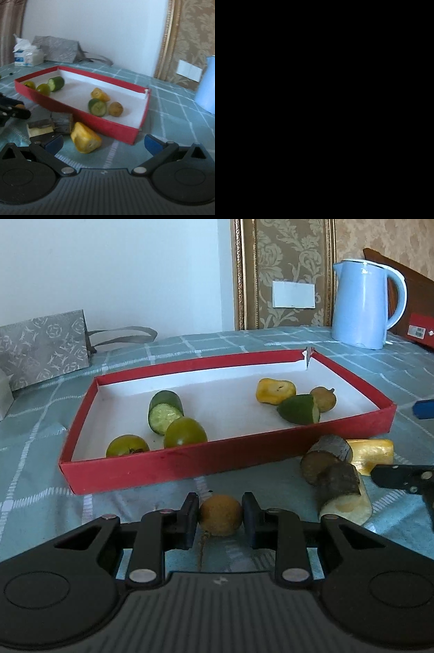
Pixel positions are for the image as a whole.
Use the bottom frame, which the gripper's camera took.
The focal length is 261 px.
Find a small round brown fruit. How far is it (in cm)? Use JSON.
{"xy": [220, 515], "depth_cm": 13.2}
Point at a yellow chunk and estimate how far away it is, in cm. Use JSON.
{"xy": [274, 391], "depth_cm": 27.5}
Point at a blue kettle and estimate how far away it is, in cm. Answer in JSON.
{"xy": [363, 304], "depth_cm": 51.5}
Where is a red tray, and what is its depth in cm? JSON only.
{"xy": [233, 463], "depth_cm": 20.3}
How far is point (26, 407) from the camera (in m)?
0.33
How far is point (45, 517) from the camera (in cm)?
16.3
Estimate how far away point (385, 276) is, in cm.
46.9
